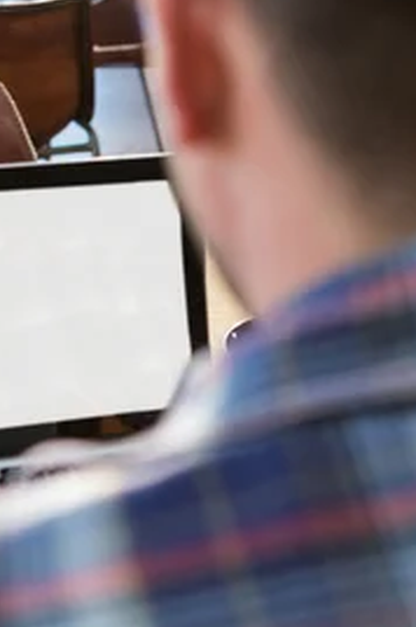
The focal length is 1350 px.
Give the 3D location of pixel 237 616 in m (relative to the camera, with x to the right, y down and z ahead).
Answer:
(0.01, 0.09, 0.40)

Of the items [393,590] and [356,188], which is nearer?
[393,590]

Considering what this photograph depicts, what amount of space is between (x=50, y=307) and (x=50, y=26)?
2.23 meters

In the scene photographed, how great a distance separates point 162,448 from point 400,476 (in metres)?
0.08

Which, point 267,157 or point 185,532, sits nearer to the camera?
point 185,532

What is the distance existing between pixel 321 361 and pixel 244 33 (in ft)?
0.44

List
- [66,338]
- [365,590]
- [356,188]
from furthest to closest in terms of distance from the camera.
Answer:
[66,338]
[356,188]
[365,590]

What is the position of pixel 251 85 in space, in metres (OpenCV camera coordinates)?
(0.02, -0.08, 0.50)

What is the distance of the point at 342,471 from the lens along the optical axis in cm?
41

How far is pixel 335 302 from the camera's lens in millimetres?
433

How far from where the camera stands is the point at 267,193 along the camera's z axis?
0.51 meters

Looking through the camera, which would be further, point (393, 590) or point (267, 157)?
point (267, 157)

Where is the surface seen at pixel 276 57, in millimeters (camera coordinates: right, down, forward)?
(25, -91, 482)

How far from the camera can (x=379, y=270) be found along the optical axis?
1.43 ft

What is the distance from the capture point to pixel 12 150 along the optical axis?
2.10 m

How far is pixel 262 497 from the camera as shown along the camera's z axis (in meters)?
0.41

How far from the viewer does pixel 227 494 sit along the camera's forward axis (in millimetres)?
407

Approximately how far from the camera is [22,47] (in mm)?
3378

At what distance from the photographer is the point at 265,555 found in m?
0.40

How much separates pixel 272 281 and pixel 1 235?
843 millimetres

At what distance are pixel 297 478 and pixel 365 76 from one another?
0.47ft

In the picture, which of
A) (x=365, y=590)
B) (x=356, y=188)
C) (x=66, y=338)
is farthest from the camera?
(x=66, y=338)

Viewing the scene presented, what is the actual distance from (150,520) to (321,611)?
6cm
